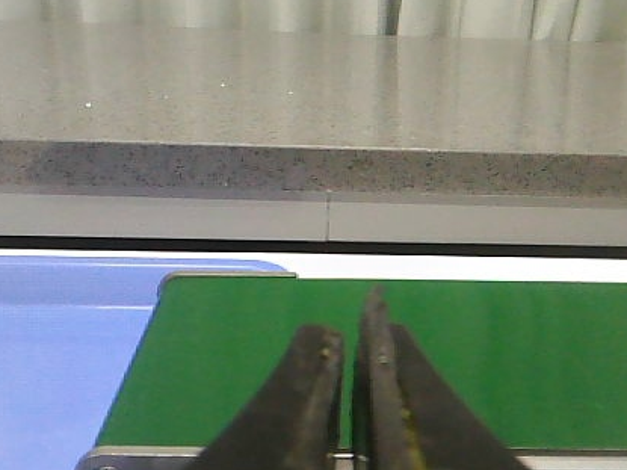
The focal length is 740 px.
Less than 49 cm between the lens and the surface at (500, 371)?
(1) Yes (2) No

1

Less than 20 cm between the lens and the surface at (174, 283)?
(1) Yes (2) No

2

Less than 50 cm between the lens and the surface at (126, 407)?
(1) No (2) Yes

2

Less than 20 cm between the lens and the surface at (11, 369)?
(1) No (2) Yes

1

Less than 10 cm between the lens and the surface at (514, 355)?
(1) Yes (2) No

2

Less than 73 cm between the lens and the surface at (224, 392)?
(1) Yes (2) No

1

